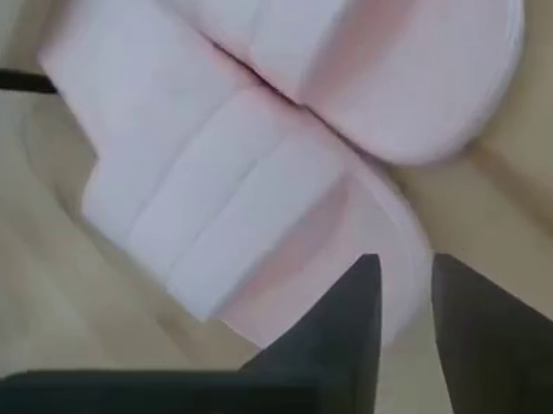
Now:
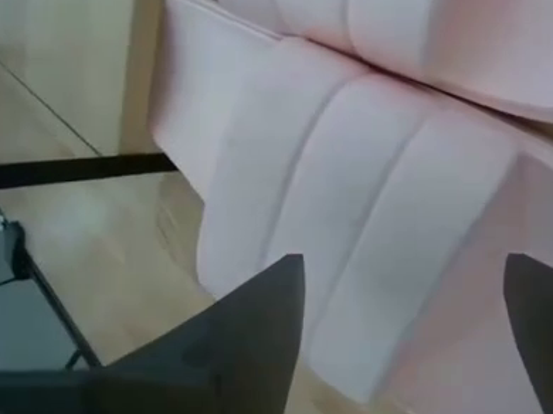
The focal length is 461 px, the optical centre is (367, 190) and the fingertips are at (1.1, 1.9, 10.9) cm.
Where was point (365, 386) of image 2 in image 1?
[206, 310]
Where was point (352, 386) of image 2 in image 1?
[198, 309]
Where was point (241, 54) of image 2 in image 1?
[151, 22]
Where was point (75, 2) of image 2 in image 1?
out of view
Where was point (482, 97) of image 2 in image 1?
[335, 124]
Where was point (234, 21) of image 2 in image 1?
out of view
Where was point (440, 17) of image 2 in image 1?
[319, 62]
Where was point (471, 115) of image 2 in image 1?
[323, 136]
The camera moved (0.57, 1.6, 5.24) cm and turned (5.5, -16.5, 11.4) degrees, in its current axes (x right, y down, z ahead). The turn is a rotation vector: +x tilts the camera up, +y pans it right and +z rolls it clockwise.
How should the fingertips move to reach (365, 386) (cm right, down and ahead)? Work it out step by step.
In image 1: (206, 310)
Lens distortion: small, but the parallax is too slight for a reliable depth
Estimated depth ≈ 13.3 cm
Right of the camera = (x - centre x) · depth / focal length = (365 - 367) · 13.3 / 461 = -0.1 cm
Down from the camera = (y - centre y) · depth / focal length = (386 - 190) · 13.3 / 461 = 5.7 cm
From the fingertips = (right, down, depth) - fingertips = (-0.1, 5.7, 13.3) - (1.1, 1.9, 10.9) = (-1.2, 3.8, 2.4) cm
Between the fingers? no
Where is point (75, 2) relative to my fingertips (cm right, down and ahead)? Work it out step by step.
In image 1: out of view, so can't triangulate
Estimated depth ≈ 22.8 cm
Right of the camera ≈ -14.6 cm
Down from the camera ≈ -9.5 cm
From the fingertips = (right, down, depth) - fingertips = (-14.6, -9.5, 22.8) - (1.1, 1.9, 10.9) = (-15.7, -11.4, 11.9) cm
Between the fingers? no
